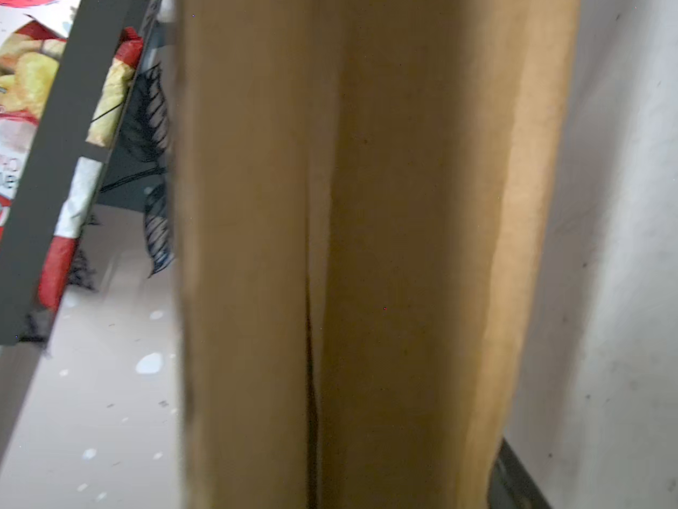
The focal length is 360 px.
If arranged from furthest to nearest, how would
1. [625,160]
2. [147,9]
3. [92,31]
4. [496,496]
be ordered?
1. [147,9]
2. [92,31]
3. [625,160]
4. [496,496]

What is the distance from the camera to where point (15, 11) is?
1.622 ft

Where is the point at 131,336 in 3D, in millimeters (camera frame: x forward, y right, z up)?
(591, -297, -108)

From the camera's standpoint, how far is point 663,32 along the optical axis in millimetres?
180

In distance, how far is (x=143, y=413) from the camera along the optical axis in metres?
0.61

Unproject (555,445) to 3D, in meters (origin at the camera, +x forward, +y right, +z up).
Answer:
(0.196, 0.122, -0.099)

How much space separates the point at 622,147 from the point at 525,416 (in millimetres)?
164

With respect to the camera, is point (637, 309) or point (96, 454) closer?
point (637, 309)

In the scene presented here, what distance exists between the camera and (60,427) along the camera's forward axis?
586 millimetres

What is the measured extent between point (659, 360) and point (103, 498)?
2.373ft

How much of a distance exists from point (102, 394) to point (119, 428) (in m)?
0.06

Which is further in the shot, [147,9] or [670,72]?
[147,9]

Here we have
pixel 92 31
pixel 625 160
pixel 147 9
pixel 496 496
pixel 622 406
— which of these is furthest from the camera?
pixel 147 9

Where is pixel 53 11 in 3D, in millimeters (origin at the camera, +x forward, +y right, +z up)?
(502, -364, 296)

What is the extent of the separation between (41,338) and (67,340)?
16.0 centimetres

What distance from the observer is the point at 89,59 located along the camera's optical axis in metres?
0.38

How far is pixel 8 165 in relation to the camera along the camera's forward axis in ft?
1.40

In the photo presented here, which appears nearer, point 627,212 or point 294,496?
point 294,496

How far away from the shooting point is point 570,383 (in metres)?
0.20

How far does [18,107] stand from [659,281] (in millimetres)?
573

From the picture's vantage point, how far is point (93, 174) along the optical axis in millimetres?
404

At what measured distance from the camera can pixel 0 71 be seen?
0.41 meters

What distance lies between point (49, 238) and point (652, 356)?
0.49m
